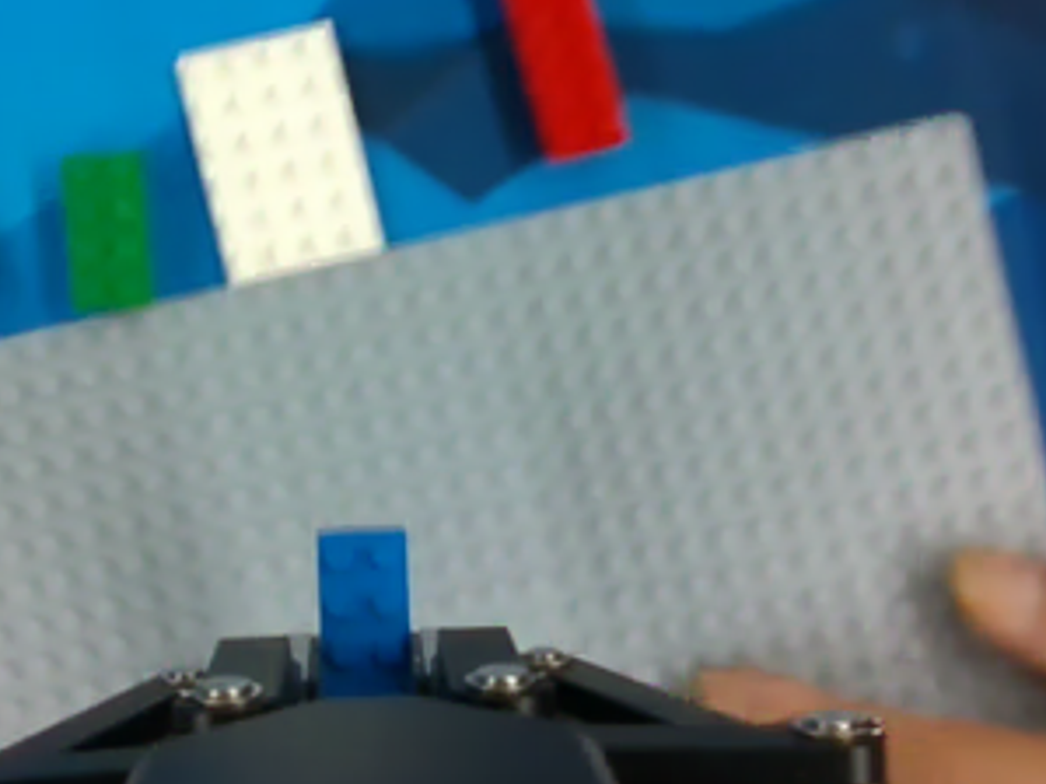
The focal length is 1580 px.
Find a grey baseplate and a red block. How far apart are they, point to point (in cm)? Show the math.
Grey baseplate: at (666, 393), depth: about 32.9 cm
Red block: at (571, 85), depth: about 31.6 cm
Gap in the image plane: about 6.6 cm
Depth gap = 32.9 - 31.6 = 1.3 cm
Distance = sqrt(gap in the image plane^2 + depth gap^2) = sqrt(6.6^2 + 1.3^2) = 6.7 cm
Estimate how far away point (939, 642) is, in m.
0.332
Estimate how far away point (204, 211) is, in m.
0.327
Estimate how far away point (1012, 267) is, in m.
0.330
